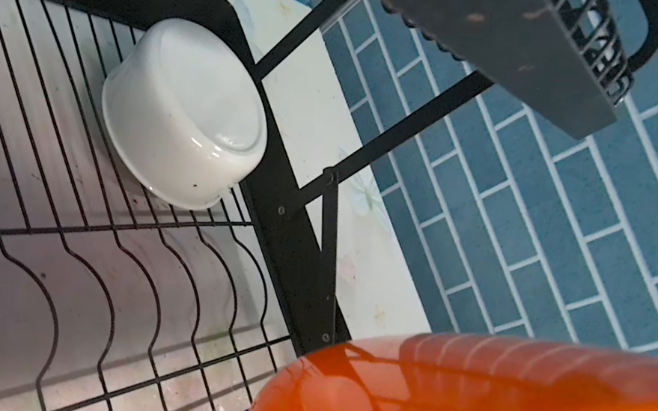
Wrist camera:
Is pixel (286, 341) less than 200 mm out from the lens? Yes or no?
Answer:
No
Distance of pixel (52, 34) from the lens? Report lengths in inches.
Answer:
Around 12.7 in
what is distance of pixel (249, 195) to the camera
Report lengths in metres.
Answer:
Around 0.398 m
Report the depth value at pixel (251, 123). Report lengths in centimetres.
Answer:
Around 33.0 cm
